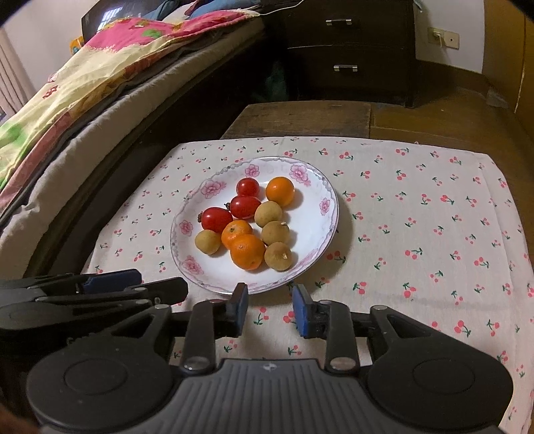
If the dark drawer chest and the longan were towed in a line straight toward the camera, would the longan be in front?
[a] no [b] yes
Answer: [b] yes
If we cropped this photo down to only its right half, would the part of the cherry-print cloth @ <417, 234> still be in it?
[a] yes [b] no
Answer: [a] yes
